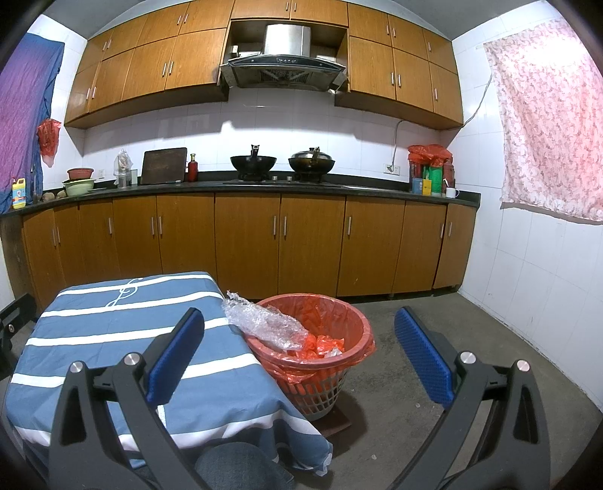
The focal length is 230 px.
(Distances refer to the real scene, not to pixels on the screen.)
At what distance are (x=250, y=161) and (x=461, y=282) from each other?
1886mm

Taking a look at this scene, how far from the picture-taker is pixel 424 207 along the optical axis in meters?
1.379

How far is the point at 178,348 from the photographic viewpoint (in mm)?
81

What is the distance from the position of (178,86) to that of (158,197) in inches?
32.04

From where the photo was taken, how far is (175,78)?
1.128 metres

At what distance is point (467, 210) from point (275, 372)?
1761 mm

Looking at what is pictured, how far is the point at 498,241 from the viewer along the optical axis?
1223 millimetres

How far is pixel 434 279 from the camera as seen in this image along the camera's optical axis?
60.85 inches

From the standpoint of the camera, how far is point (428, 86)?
1.331m

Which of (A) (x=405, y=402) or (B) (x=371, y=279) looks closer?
(A) (x=405, y=402)

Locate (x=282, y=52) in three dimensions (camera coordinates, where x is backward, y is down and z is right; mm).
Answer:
(-1243, -1403, -131)

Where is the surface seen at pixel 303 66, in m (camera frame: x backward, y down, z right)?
(-1.184, -1.171, 0.023)

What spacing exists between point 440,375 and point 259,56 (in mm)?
1672

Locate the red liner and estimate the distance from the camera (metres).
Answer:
(362, 349), 0.400 metres

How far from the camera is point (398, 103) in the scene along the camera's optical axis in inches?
55.04

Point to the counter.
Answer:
[377, 190]

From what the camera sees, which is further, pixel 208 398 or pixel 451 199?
pixel 451 199

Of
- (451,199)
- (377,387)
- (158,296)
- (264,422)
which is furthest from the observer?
(451,199)

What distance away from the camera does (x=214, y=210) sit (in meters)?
1.244
